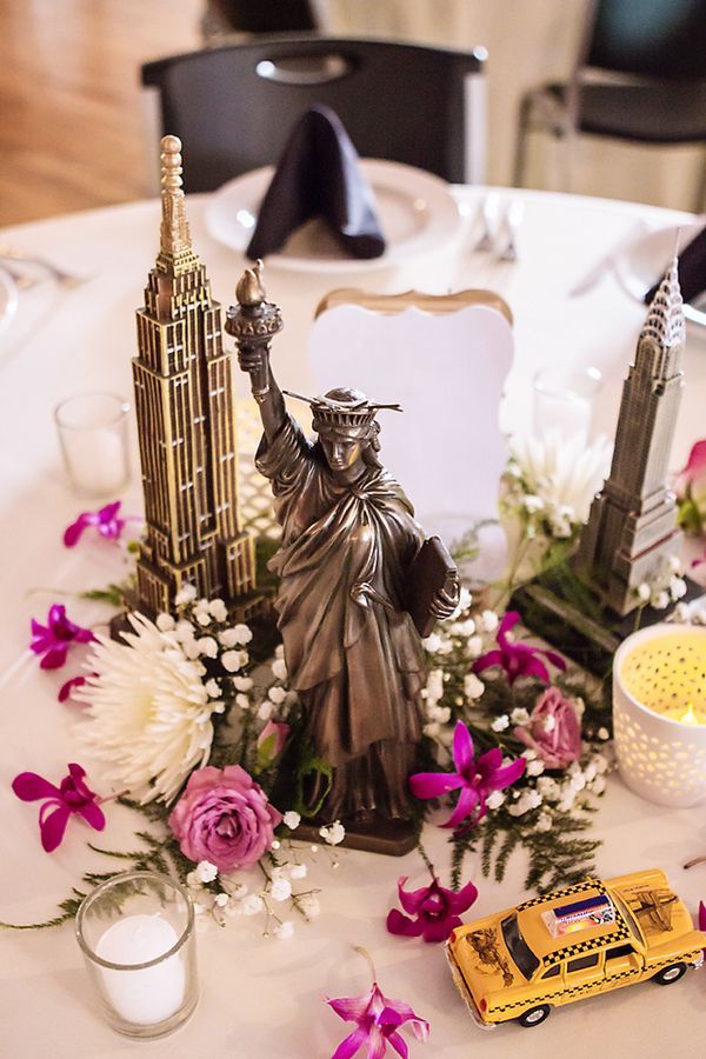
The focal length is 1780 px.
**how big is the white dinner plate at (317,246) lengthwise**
0.225 metres.

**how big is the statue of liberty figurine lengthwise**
0.319 metres.

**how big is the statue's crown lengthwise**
0.057 metres.

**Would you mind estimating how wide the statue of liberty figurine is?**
0.093 metres wide.

